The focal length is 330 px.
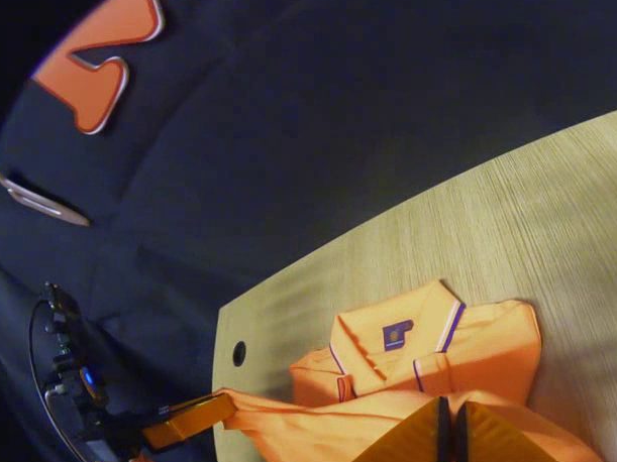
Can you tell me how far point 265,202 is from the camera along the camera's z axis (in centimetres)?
42.2

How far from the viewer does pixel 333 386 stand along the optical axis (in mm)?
313

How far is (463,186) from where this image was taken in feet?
1.126

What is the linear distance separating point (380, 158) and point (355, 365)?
0.252m

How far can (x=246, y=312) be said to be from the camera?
1.929 ft

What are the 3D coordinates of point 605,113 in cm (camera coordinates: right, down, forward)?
(30.6, -17.3, 22.8)

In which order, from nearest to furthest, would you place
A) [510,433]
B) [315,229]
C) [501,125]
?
[510,433], [501,125], [315,229]

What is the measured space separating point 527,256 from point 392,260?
0.160 m

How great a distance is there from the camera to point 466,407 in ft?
0.342

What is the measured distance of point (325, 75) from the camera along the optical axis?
26.0 centimetres

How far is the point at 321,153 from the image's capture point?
1.136 ft

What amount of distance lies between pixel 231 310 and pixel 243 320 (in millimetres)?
82

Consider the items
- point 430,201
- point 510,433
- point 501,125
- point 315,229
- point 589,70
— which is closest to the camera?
point 510,433

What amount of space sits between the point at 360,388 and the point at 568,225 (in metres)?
0.271

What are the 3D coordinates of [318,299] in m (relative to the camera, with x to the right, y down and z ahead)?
(0.011, 0.103, 0.433)

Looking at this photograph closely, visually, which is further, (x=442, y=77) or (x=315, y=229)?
(x=315, y=229)

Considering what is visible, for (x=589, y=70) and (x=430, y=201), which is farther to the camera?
(x=430, y=201)

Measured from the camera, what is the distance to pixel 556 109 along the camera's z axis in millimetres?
246

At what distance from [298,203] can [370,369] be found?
0.803ft

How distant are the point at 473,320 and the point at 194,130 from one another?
1.142ft

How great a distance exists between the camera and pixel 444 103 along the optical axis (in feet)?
0.893

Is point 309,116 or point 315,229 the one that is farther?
point 315,229

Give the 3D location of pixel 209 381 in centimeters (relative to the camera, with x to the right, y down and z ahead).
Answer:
(-33.3, 45.5, 82.2)
